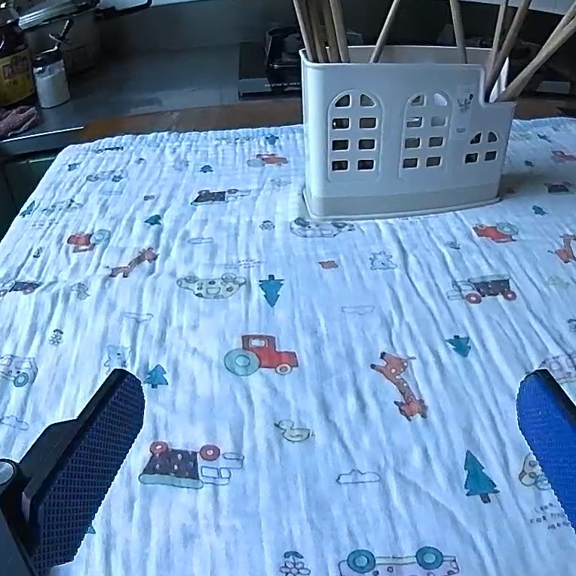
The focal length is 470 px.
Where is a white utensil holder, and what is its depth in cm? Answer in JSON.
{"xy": [402, 135], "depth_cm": 38.2}
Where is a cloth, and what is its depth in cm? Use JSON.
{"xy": [332, 536], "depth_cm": 19.5}
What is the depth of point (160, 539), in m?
0.19
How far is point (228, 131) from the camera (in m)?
0.59
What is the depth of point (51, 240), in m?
0.39
